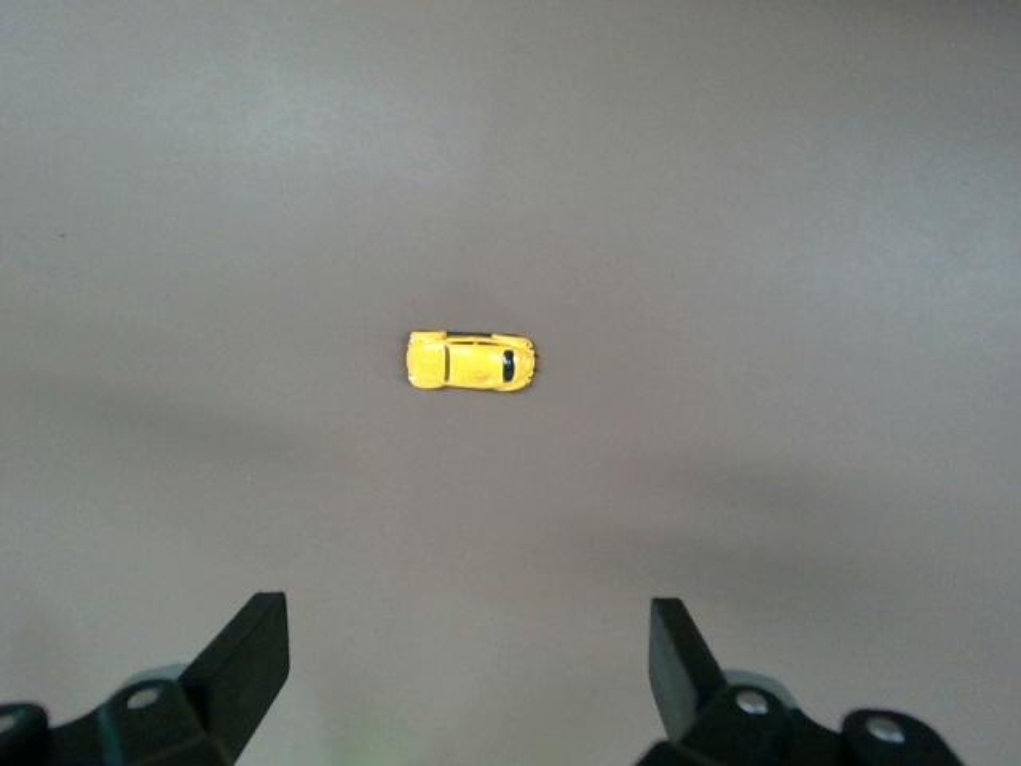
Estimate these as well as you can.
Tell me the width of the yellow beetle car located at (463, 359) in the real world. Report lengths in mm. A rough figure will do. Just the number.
43
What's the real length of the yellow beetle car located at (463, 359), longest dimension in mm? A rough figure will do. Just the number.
104
